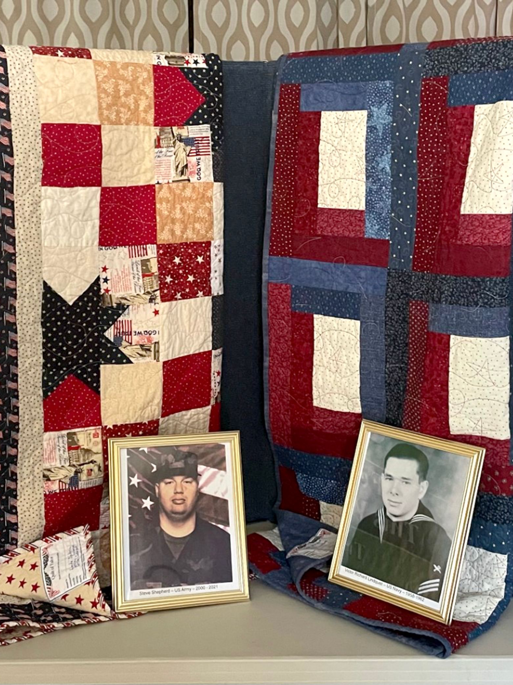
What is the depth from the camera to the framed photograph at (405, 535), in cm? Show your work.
Edge pixels: (427, 434), (391, 604)
Real size across the view: about 25.6 cm
Apparent size = sqrt((427 - 391)^2 + (604 - 434)^2) = 174 px
Focal length: about 980 px
Depth = focal length * real size / apparent size = 980 * 25.6 / 174 = 144.2 cm
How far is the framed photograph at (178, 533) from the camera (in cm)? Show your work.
Edge pixels: (178, 435), (178, 608)
Real size across the view: about 26.5 cm
Apparent size = 608 - 435 = 173 px
Depth = focal length * real size / apparent size = 980 * 26.5 / 173 = 150.1 cm
